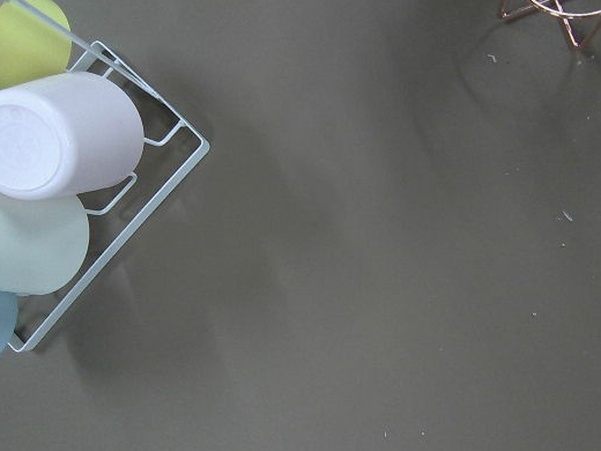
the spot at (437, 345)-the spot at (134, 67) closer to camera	The spot at (437, 345)
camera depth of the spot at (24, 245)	32.0 centimetres
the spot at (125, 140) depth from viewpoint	33.6 centimetres
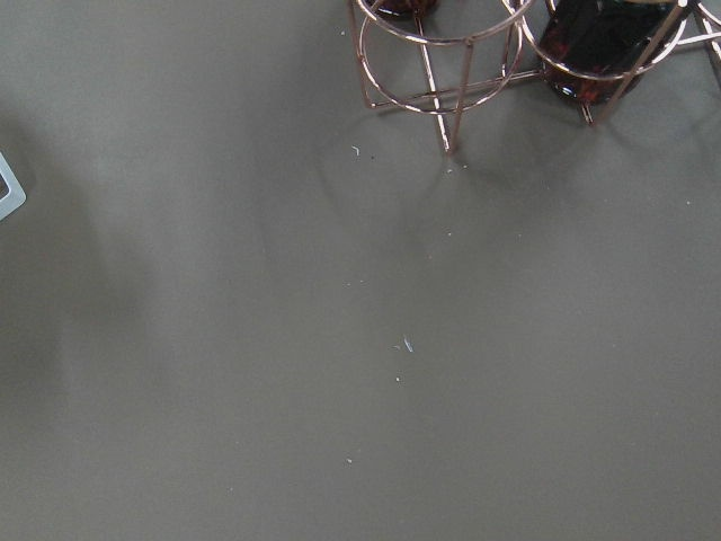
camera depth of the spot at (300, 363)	31.5 centimetres
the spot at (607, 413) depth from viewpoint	29.3 centimetres
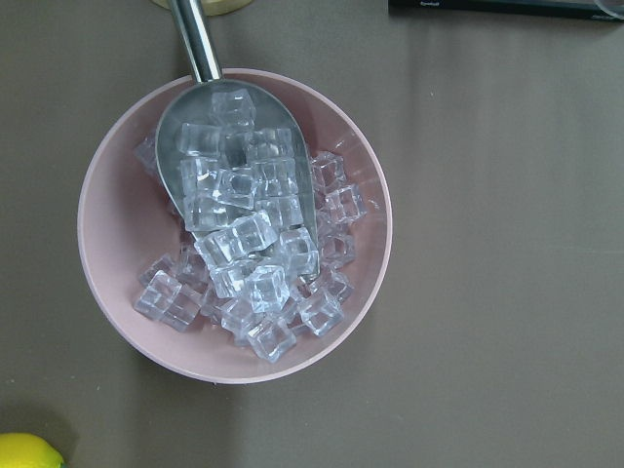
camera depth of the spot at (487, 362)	38.3 centimetres
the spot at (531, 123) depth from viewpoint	38.5 centimetres
